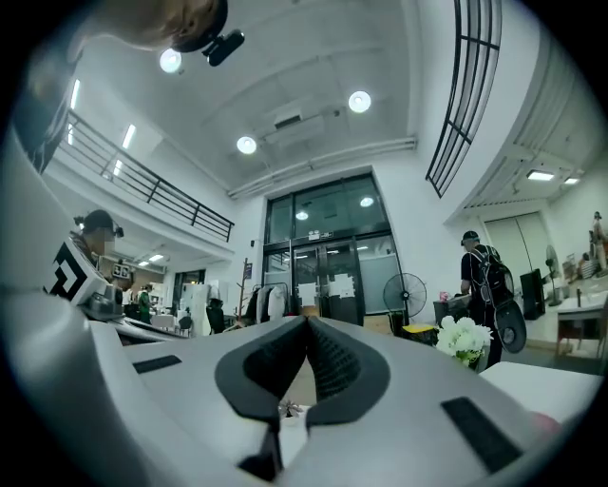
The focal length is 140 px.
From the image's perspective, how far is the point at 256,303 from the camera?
335.4 cm

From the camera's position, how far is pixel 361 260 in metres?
3.496

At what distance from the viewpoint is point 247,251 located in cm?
444.3

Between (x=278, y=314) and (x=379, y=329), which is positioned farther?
(x=278, y=314)

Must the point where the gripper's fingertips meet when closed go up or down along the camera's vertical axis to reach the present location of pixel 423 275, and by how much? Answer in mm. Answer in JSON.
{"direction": "down", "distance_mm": 570}

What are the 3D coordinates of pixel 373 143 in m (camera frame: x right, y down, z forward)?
(1.993, -3.127, 3.602)

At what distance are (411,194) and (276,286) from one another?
4.323 meters

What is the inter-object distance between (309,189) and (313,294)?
3.488 meters

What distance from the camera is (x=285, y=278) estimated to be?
406.3 cm

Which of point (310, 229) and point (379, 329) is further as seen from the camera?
point (310, 229)

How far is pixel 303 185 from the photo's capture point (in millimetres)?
4740

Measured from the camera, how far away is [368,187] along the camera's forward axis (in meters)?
4.138

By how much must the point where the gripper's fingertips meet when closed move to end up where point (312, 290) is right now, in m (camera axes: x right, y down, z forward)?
(0.116, 1.092, 3.555)

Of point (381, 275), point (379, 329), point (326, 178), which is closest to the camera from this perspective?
point (379, 329)

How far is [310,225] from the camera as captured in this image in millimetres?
4415

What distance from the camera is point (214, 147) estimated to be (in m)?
4.077

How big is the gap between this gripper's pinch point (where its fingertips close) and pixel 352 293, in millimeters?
3531

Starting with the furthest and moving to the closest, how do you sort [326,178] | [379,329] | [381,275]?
1. [326,178]
2. [381,275]
3. [379,329]

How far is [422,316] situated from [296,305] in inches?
116.85

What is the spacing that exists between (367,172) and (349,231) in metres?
2.246

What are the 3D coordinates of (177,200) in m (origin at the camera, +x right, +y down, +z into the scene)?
(-3.701, -1.312, 3.163)

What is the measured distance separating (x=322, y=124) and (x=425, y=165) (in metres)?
3.158

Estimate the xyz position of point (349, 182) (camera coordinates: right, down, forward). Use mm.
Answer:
(1360, -2123, 4438)

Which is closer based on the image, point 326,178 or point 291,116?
point 291,116

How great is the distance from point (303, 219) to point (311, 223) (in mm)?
321

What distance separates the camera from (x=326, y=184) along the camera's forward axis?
15.499 feet

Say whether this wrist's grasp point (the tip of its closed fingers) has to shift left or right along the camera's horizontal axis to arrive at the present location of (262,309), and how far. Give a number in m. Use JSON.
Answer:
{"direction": "left", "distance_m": 1.095}
